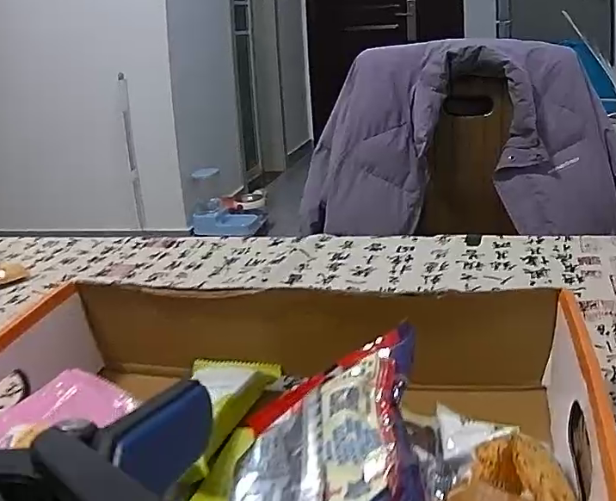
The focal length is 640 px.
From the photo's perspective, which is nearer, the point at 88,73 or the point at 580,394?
the point at 580,394

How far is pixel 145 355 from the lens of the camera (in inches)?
17.06

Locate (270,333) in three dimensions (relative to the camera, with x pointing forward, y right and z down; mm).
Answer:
(402, -24, 52)

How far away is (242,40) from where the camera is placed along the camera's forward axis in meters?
3.667

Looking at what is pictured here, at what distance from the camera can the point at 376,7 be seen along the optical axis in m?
4.486

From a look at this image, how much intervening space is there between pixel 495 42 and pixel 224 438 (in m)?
0.996

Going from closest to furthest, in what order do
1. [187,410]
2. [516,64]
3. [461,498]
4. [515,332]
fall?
[187,410] → [461,498] → [515,332] → [516,64]

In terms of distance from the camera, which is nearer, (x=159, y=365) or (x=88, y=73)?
(x=159, y=365)

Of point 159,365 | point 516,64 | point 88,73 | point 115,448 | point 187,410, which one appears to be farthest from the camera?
point 88,73

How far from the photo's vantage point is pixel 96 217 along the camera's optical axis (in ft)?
9.951

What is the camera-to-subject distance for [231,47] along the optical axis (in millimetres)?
3443

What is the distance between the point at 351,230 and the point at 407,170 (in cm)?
15.4

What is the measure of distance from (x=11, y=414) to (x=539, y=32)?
293.4 centimetres

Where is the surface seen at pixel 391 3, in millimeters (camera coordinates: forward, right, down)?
(4451, 574, -1813)

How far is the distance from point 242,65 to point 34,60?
130.6 centimetres

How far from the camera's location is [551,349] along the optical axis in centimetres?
35.7

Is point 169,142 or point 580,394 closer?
point 580,394

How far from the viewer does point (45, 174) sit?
301.9cm

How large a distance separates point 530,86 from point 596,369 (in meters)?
0.899

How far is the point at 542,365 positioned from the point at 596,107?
88.7 centimetres

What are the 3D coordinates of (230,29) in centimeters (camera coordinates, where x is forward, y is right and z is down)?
(341.0, -46.2, -121.2)

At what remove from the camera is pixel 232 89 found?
347.8 centimetres

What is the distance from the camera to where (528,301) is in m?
0.352
